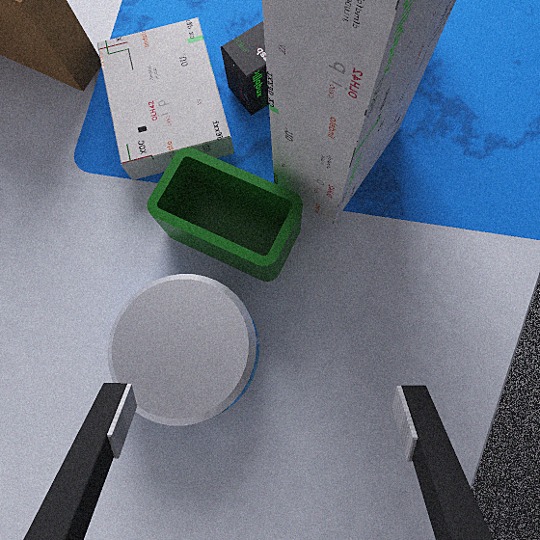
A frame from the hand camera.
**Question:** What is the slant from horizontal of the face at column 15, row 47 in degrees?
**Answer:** 90

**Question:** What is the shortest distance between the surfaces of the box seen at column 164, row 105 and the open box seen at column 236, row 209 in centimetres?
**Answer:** 1.1

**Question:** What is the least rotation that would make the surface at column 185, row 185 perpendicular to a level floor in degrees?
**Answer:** 0

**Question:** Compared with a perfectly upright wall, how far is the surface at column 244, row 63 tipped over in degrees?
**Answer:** 90

